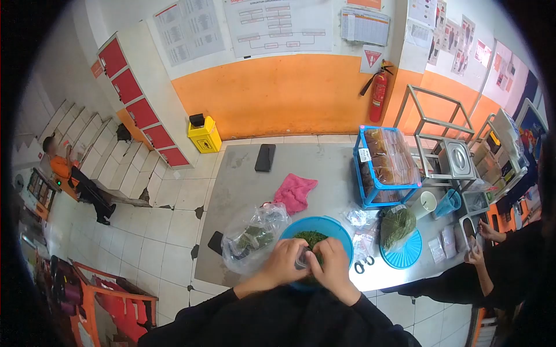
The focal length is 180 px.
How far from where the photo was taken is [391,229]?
0.53 metres

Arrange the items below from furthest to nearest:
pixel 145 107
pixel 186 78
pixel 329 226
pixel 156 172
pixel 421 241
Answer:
1. pixel 156 172
2. pixel 186 78
3. pixel 145 107
4. pixel 421 241
5. pixel 329 226

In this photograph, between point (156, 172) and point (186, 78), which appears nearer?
point (186, 78)

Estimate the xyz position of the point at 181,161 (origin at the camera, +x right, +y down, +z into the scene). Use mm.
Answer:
(-1182, -151, 1848)

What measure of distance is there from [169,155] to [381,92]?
2.36 meters

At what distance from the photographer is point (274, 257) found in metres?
0.38

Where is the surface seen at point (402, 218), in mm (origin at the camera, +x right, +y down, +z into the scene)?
(431, 156, 514)

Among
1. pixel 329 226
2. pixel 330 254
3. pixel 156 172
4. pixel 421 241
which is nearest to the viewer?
pixel 330 254

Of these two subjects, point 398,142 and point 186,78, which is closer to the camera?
point 398,142

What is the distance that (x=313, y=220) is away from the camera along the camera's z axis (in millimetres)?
494

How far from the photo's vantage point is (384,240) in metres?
0.53

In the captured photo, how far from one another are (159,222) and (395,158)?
7.097 ft

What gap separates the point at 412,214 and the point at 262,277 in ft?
1.79

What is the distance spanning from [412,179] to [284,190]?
19.76 inches

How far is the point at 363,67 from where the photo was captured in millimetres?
1281

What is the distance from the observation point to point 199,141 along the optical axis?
1.87 meters

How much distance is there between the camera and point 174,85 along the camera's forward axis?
1.45m

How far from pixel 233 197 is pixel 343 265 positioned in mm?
562

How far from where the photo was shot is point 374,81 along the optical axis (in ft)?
4.36

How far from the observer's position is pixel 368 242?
57.9cm

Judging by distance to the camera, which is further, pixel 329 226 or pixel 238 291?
pixel 329 226

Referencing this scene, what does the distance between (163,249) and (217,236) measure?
1.35 metres

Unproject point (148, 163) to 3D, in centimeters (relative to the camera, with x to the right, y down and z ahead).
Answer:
(-172.3, -14.6, 181.9)
